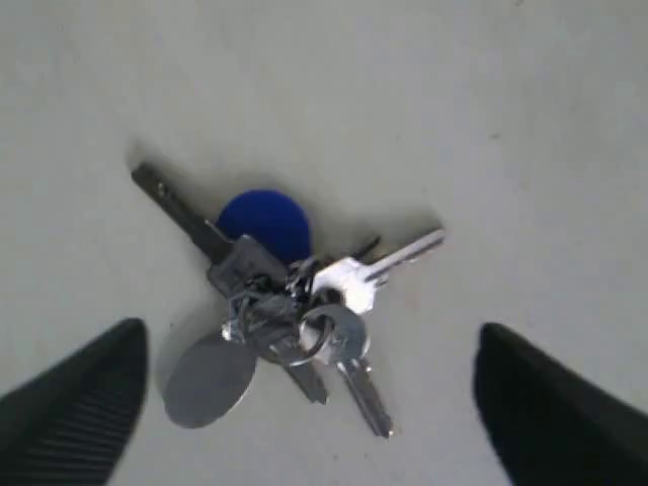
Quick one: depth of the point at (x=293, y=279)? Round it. 0.17 meters
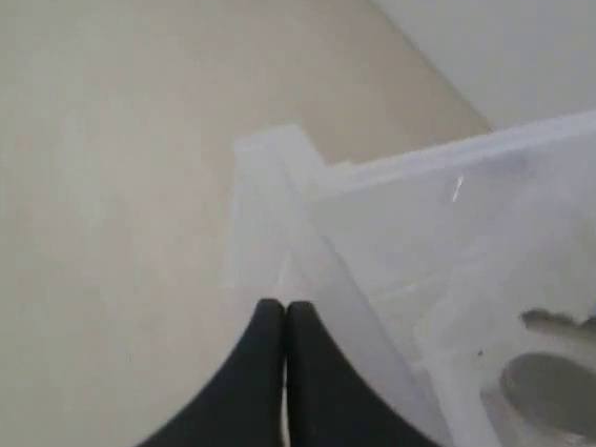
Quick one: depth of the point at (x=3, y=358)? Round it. 0.30 meters
